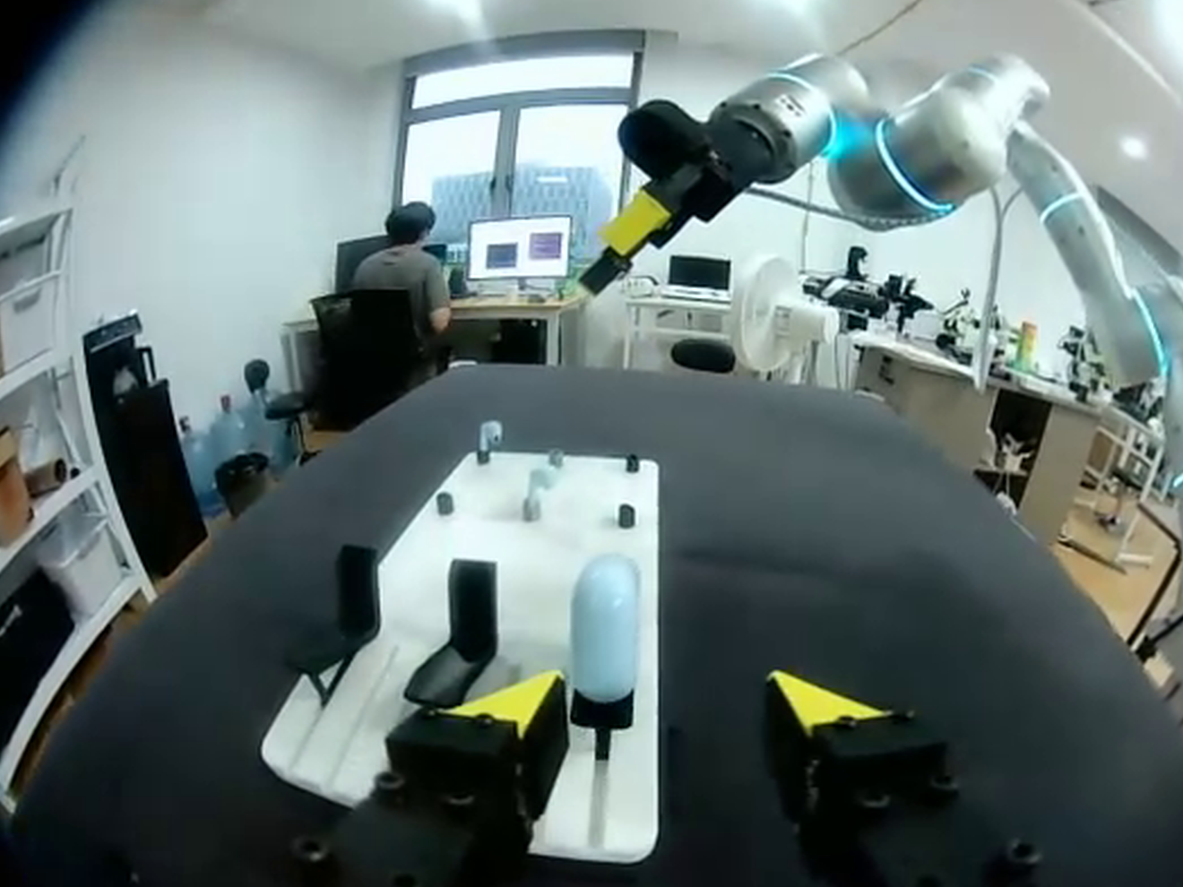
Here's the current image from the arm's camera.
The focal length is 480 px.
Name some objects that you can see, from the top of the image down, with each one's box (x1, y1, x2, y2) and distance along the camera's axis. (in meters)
- computer monitor: [468, 215, 572, 281]; 2.085 m
- computer monitor: [333, 235, 389, 292]; 2.100 m
- white electric fan: [728, 256, 839, 382]; 1.155 m
- computer monitor: [667, 256, 731, 292]; 2.191 m
- black office chair: [312, 290, 439, 430]; 1.469 m
- black office chair: [670, 339, 737, 376]; 1.960 m
- black office chair: [244, 360, 317, 464]; 1.637 m
- white plastic board: [262, 453, 660, 864]; 0.133 m

